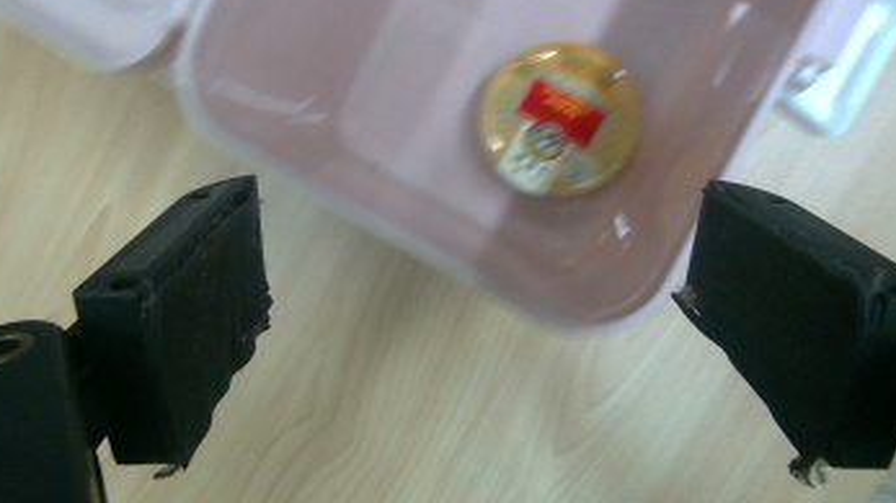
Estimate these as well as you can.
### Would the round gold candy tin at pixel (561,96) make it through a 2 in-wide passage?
no

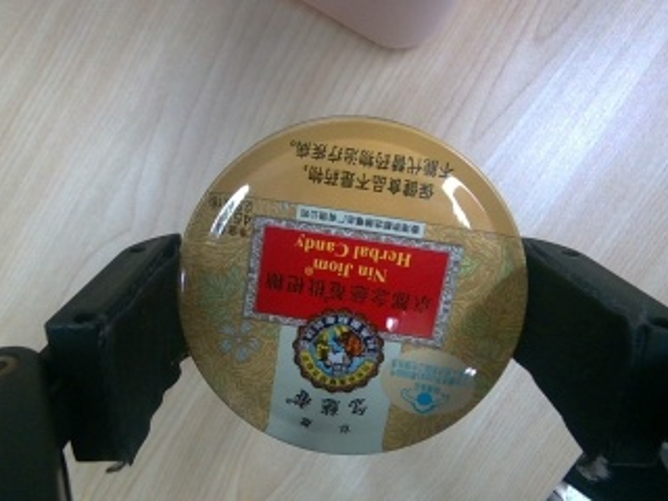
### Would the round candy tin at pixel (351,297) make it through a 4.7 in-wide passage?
yes

